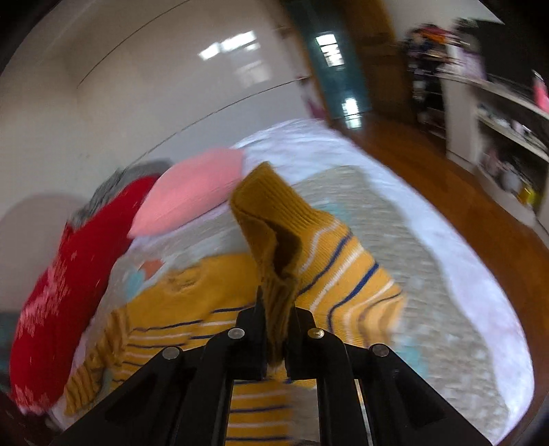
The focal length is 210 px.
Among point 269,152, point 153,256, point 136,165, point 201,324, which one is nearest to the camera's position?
point 201,324

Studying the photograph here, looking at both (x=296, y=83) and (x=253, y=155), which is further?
(x=296, y=83)

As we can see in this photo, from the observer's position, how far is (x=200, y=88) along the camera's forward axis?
1.546 metres

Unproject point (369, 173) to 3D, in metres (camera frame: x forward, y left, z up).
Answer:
(0.460, -0.241, 0.154)

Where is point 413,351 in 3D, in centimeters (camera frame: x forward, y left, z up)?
(18.3, -17.2, -13.9)

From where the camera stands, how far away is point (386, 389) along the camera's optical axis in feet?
0.156

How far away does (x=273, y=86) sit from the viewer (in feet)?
5.386

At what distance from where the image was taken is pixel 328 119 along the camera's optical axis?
2.442 metres

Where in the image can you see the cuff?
[274,246]

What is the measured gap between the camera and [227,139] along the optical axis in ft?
6.320

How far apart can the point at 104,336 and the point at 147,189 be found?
0.879 meters

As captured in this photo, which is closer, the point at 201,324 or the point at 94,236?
the point at 201,324

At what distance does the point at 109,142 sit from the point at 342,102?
9.967 feet

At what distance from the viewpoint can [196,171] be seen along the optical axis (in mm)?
566

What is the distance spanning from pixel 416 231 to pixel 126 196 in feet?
3.776

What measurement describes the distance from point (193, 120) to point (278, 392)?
2164mm

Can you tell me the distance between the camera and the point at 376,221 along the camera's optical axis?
349mm

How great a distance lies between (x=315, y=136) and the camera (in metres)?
0.790
